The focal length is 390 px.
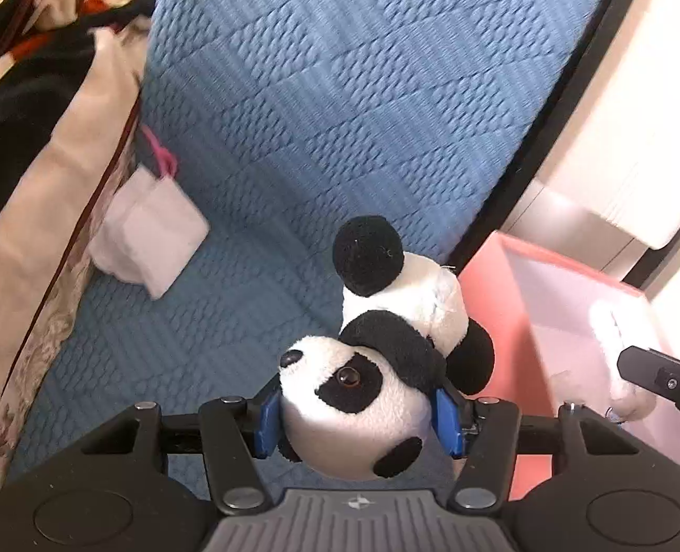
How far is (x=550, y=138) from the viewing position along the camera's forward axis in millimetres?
326

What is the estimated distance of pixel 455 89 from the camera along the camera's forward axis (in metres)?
0.307

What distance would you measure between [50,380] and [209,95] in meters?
0.282

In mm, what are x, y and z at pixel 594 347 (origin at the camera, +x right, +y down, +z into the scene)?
(392, 108, 507)

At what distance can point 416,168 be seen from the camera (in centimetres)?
36.6

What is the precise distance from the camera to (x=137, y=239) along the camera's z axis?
322mm

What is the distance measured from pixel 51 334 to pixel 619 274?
3.006 feet

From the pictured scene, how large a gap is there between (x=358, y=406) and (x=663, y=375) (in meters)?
0.160

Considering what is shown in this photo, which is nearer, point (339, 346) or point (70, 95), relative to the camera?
point (339, 346)

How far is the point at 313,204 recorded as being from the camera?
15.62 inches

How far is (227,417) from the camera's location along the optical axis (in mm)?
92

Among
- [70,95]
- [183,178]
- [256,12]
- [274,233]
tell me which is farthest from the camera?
[274,233]

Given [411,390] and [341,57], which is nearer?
[411,390]

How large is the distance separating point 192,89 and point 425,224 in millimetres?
269

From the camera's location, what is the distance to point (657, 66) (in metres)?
0.259

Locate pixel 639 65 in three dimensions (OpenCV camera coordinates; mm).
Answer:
(294, -218, 262)

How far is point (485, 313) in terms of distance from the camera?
36.6 centimetres
